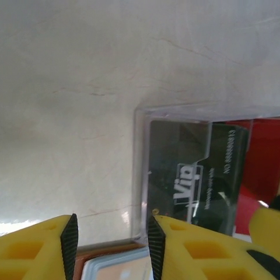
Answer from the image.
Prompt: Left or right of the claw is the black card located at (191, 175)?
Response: right

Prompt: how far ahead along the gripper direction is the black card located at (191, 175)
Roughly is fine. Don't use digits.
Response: two inches

